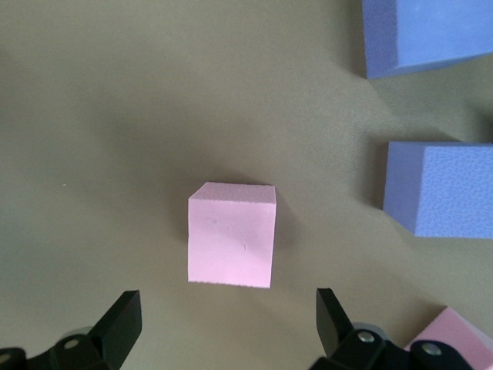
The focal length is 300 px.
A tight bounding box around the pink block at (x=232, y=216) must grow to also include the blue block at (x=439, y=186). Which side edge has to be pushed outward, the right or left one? right
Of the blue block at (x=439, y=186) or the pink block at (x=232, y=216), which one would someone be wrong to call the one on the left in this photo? the blue block
